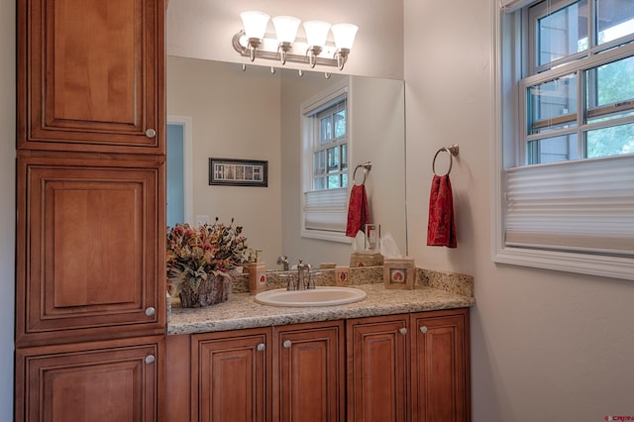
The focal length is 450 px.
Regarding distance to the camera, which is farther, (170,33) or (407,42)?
(407,42)

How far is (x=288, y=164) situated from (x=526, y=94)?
1.21 metres

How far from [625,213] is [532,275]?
0.45m

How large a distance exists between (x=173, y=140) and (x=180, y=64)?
1.24 feet

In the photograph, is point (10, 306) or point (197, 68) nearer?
point (10, 306)

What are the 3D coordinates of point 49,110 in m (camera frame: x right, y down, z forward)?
(-0.91, -0.34, 1.52)

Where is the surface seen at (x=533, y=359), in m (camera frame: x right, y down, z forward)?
(0.88, 0.60, 1.83)

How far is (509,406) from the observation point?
1.95 metres

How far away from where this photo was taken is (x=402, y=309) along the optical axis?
6.59ft

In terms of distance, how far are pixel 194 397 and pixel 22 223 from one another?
871 millimetres

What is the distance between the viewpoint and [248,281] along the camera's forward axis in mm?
2305

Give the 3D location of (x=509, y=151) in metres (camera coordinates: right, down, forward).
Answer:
(0.84, -0.26, 1.95)

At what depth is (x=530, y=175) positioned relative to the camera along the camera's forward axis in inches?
71.8

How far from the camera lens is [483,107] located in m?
2.06

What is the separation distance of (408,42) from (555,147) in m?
1.19

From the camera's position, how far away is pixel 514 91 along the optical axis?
1.96m

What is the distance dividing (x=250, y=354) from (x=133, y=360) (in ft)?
1.41

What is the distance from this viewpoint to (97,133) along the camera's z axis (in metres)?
1.58

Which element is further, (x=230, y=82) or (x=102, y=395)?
(x=230, y=82)

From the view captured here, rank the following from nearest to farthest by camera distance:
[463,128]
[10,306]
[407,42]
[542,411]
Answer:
[10,306]
[542,411]
[463,128]
[407,42]

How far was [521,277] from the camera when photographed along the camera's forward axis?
1876mm

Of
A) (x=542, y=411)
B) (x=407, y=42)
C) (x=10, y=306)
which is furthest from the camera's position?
(x=407, y=42)

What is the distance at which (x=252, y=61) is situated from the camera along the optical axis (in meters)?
2.36
